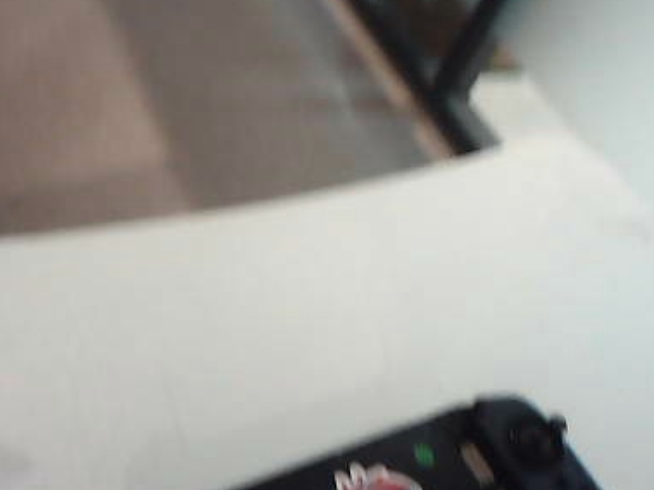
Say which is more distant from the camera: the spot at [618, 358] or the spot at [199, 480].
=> spot at [618, 358]
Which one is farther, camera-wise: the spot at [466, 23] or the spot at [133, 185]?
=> spot at [466, 23]
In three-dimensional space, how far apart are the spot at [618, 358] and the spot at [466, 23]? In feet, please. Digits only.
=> 4
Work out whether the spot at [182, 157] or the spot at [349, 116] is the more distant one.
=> spot at [349, 116]
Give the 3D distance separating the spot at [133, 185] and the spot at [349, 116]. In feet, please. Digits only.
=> 2
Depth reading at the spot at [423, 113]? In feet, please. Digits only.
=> 6
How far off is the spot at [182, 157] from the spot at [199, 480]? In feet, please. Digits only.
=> 4
